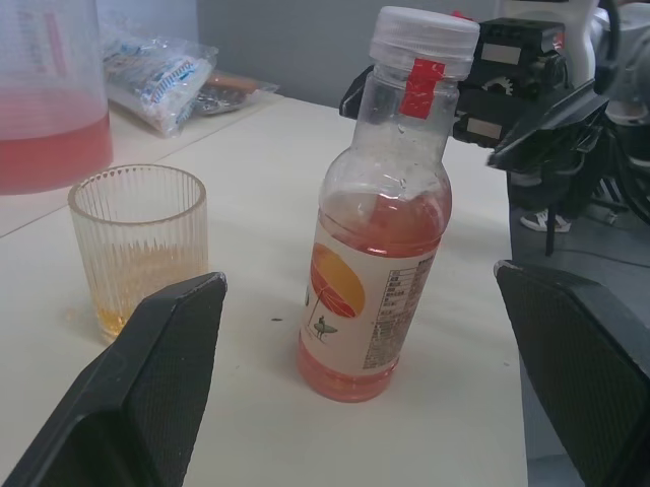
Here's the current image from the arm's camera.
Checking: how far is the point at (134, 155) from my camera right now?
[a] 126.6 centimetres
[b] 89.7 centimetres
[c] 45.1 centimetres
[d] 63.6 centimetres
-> [c] 45.1 centimetres
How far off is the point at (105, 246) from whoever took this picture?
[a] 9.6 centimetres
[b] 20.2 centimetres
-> [b] 20.2 centimetres
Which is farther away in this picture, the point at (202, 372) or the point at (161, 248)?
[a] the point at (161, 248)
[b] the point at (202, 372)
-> [a] the point at (161, 248)
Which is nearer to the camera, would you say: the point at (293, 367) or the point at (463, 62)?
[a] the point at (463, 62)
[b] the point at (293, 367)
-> [a] the point at (463, 62)
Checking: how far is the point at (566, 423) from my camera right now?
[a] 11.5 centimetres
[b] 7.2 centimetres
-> [b] 7.2 centimetres
